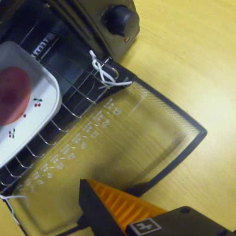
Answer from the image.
Q: How long would a straight line from the white square plate seen at x=38, y=114 to point x=141, y=102 be? Use inches. No need to be exact. Answer in JSON.
A: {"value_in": 5}
Q: Quick one: how much further out is point x=44, y=174 than point x=118, y=38? Use inches. No need to be exact. Answer in JSON.
A: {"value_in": 2}
Q: How far is the white square plate seen at x=38, y=114 from where the picture was taken? Use inches. No need to be exact. Answer in JSON.
A: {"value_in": 7}
